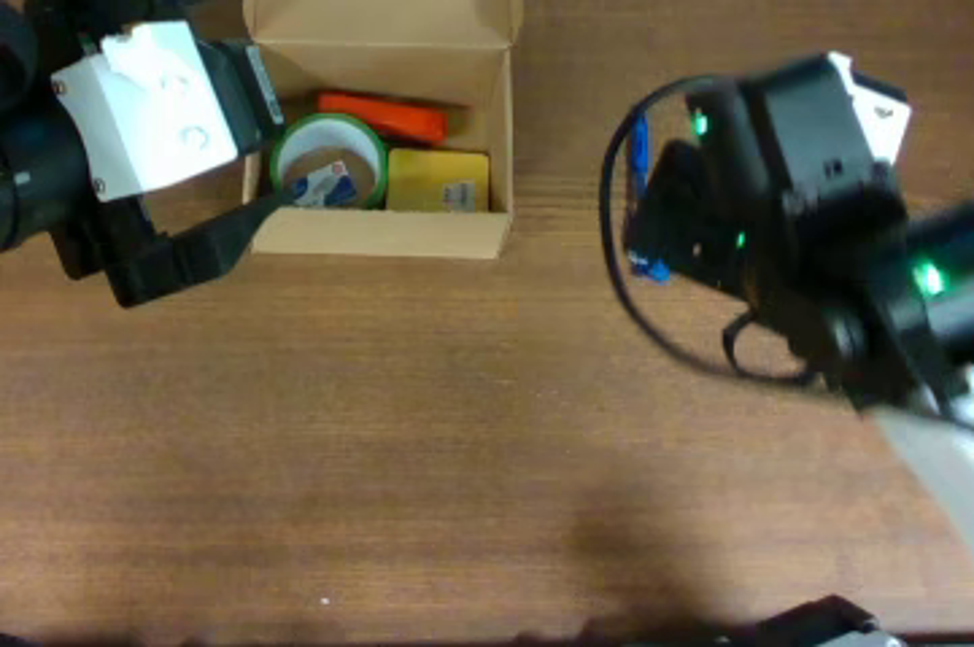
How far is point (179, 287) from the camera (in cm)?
49.8
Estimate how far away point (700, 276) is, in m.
0.633
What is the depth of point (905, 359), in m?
0.436
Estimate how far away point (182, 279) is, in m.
0.500
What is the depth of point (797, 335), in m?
0.478
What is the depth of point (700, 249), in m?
0.632
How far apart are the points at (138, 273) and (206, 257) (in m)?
0.041
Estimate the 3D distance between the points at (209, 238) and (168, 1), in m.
0.118
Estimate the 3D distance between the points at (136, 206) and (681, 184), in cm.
31.3
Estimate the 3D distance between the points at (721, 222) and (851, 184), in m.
0.129
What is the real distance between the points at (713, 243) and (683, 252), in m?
0.015
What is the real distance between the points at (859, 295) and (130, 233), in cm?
27.2
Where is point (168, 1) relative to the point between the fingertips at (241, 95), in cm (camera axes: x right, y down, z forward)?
-3.1, -4.1, -1.8
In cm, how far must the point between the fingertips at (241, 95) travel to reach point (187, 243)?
9.2
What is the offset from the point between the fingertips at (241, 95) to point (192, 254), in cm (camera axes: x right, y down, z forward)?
-1.4, 6.8, -6.5
